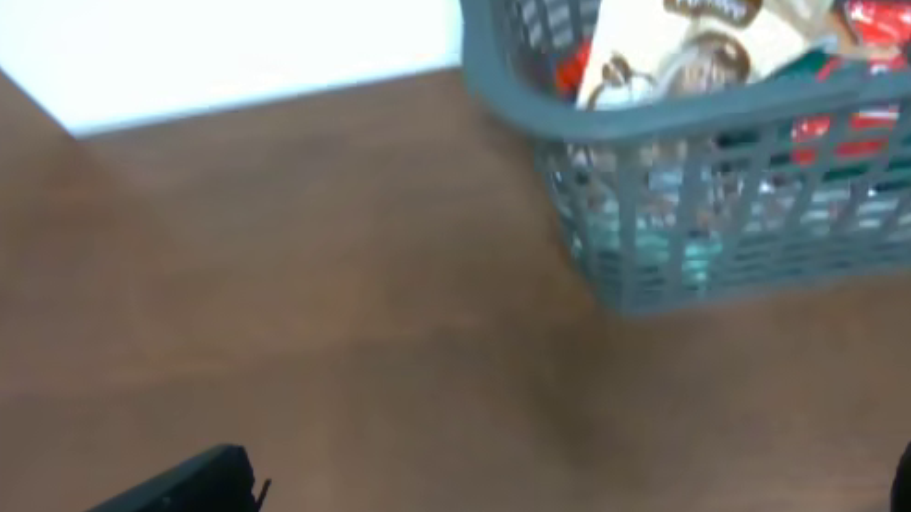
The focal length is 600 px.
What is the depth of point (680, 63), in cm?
40.7
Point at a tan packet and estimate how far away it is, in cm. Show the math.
Location: (712, 8)
Endpoints: (597, 22), (823, 22)
Apparent size = 823 - 597 = 226 px
Actual size ≈ 14.6 cm
Depth = focal length * actual size / apparent size = 600 * 14.6 / 226 = 38.8 cm
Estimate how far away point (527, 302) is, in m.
0.530
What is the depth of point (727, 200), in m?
0.352
